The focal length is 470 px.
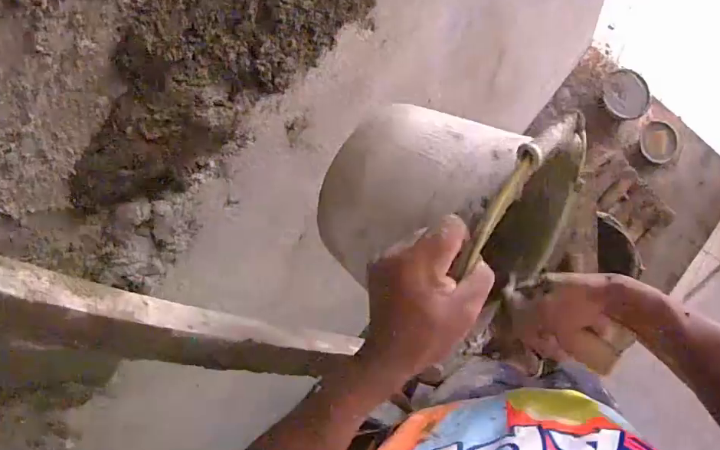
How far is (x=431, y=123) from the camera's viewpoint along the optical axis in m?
0.437

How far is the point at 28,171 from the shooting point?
32.8 centimetres

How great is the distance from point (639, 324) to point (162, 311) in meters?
0.459

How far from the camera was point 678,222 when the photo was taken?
188.0cm

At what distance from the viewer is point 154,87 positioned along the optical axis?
0.382 m

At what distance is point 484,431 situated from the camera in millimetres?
349

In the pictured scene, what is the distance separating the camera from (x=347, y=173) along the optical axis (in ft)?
1.485

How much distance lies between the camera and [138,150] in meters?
0.416

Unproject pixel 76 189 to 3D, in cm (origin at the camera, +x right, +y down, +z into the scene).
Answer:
(-27.2, -3.4, 39.2)

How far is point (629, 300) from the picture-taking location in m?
0.375

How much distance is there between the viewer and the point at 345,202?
0.452m

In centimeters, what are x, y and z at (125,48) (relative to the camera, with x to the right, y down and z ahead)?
(-19.4, -14.6, 33.5)

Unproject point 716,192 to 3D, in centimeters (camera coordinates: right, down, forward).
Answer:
(167.6, -15.2, 174.3)
